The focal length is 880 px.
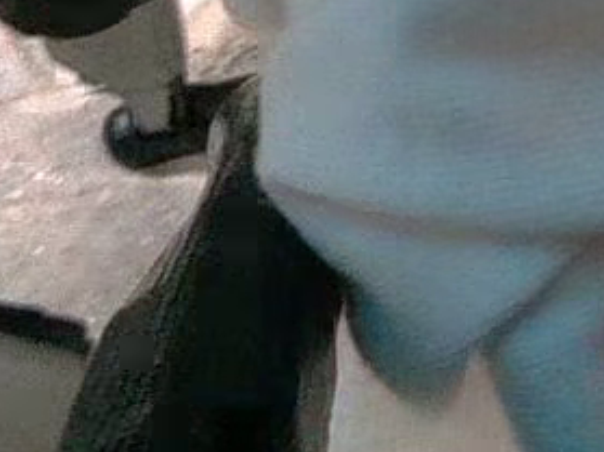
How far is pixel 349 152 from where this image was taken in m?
0.061

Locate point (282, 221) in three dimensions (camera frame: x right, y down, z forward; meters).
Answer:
(-0.002, 0.000, 0.072)

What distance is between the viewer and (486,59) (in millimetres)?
57

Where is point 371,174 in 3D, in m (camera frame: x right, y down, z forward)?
(0.005, -0.004, 0.061)

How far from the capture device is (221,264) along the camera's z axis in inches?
2.81

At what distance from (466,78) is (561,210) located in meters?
0.011

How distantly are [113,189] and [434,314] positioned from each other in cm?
76.4

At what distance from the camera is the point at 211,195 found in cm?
8.0

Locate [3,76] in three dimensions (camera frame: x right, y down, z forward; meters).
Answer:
(-0.282, -0.143, 0.854)

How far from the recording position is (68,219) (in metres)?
0.808

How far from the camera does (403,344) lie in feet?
0.225

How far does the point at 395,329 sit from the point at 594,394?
15 millimetres

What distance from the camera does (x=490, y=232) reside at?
59mm

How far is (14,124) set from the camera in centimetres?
84.0

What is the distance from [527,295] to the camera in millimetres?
62
